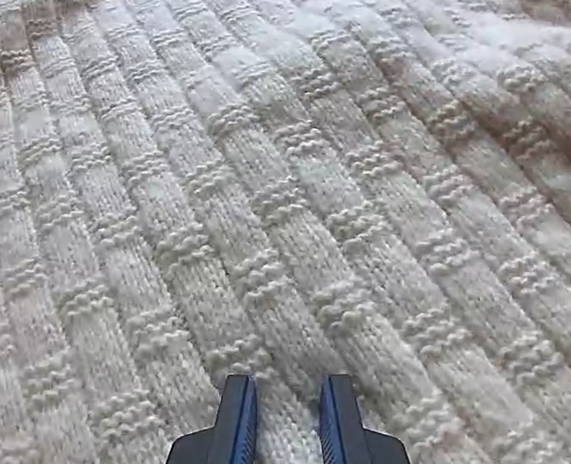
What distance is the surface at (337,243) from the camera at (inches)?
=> Approximately 5.7 inches.
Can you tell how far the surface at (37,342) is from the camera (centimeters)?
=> Depth: 14.1 centimeters.
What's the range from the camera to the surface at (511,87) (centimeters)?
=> Roughly 16.2 centimeters from the viewpoint.
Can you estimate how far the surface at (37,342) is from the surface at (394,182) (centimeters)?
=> I get 11.5 centimeters.
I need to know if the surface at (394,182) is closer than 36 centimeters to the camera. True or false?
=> True.
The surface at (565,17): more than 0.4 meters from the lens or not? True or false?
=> False.
